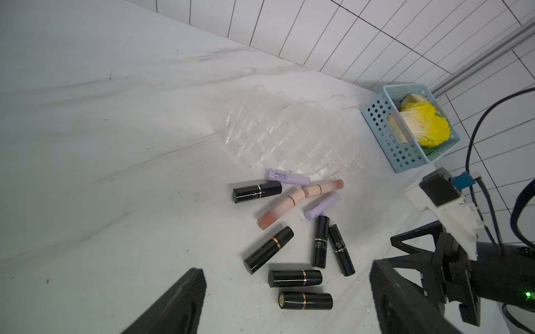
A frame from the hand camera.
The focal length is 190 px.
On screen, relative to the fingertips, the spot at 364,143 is higher.
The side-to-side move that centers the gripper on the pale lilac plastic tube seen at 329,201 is 9.7 centimeters right.
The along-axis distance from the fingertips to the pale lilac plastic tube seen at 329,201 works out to 21.9 centimeters.
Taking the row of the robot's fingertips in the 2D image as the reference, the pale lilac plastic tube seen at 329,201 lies above it.
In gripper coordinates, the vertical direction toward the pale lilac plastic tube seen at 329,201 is down.
